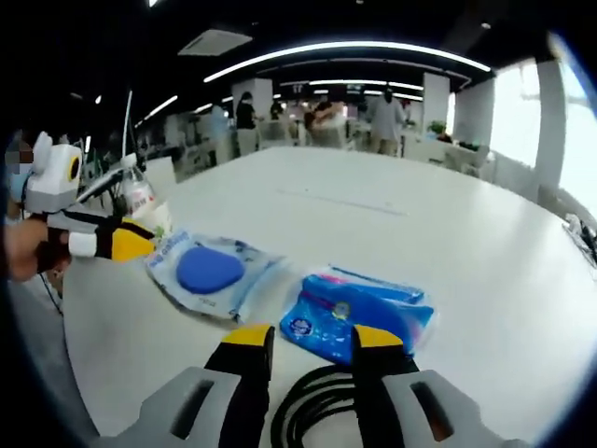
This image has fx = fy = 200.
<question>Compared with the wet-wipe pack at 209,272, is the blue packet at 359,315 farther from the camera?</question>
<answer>nope</answer>
